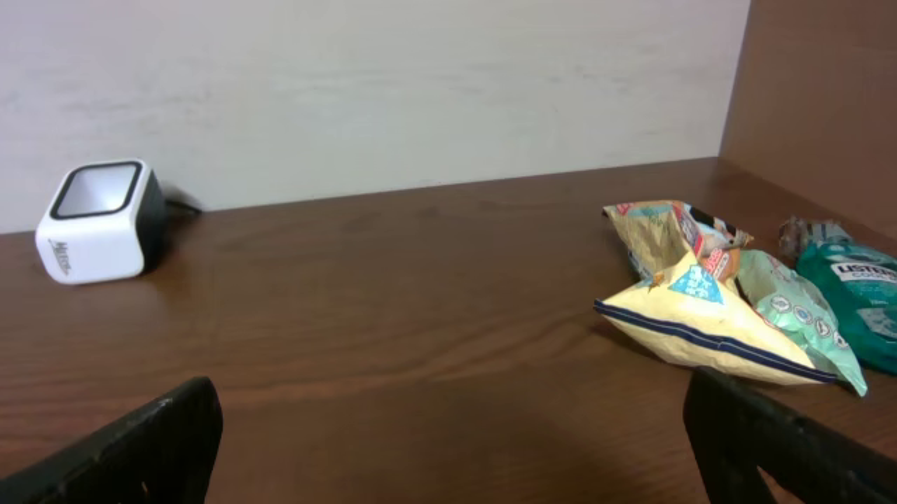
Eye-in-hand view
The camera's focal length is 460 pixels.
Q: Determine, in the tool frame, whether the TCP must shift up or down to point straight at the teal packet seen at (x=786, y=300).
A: down
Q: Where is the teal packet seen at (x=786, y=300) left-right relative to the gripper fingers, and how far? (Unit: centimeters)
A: right: 23.6 centimeters
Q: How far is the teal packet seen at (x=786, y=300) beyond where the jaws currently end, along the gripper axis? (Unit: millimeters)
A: 200 millimeters
